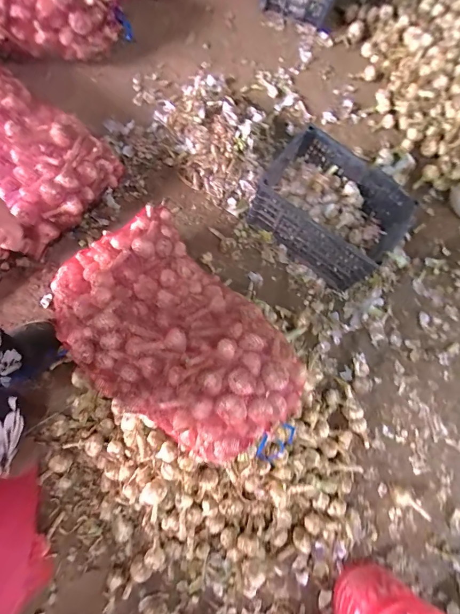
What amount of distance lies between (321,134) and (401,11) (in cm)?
58.6

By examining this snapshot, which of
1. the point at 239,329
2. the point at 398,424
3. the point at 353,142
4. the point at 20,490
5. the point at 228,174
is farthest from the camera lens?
the point at 353,142

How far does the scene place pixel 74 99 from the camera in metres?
1.073

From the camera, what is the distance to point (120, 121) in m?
1.027

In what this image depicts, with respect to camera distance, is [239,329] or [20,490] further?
[20,490]

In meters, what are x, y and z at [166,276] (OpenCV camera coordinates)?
(-0.172, -0.081, 0.828)

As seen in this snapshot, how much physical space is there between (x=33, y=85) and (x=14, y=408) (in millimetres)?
1095

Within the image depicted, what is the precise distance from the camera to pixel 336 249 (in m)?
0.928

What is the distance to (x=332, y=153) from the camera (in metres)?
1.048

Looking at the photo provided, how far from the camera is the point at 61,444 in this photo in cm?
86.8

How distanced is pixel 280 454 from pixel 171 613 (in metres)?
0.516

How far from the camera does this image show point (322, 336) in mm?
1007

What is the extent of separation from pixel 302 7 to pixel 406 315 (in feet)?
3.601

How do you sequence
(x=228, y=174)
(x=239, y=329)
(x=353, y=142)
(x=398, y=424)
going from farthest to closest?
1. (x=353, y=142)
2. (x=228, y=174)
3. (x=398, y=424)
4. (x=239, y=329)

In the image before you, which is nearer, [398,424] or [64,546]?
[64,546]

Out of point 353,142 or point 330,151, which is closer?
point 330,151

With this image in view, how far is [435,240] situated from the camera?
1.107 metres

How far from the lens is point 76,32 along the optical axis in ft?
2.926

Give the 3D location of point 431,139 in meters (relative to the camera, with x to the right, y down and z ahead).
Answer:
(0.771, -0.641, 1.171)

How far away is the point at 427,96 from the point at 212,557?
5.461 ft

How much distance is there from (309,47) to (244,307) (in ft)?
3.386

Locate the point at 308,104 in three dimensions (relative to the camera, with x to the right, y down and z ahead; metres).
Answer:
(0.306, -0.793, 1.201)

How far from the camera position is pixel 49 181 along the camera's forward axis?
0.818 metres
